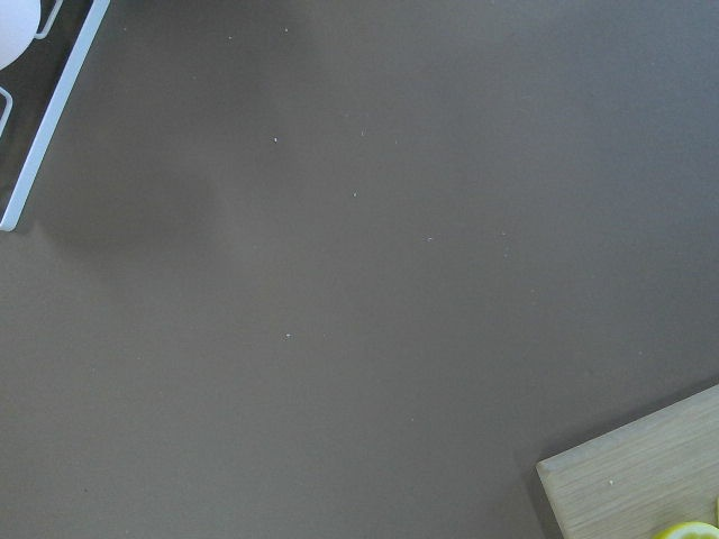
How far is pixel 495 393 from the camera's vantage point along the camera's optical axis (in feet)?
1.164

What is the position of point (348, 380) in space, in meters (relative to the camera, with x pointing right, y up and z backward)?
(-0.008, -0.072, -0.352)

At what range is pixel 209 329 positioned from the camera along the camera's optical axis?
0.351m

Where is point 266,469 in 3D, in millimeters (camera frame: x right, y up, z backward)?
(-62, -131, -347)

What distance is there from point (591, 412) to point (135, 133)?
1.197 feet

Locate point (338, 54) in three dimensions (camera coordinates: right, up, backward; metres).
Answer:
(-0.015, 0.152, -0.364)

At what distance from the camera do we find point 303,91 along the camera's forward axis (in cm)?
36.1

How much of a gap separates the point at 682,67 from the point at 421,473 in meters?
0.339

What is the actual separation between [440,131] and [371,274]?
11.0 cm

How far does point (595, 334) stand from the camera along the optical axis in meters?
0.359

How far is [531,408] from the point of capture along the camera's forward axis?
0.355 metres

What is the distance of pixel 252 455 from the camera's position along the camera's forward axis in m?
0.347

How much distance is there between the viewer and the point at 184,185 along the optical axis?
35.5cm

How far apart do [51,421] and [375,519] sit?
0.224 meters

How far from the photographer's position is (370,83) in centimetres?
36.3

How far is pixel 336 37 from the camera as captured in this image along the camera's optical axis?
1.195 ft

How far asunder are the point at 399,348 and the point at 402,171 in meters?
0.122

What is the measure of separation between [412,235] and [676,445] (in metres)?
0.224
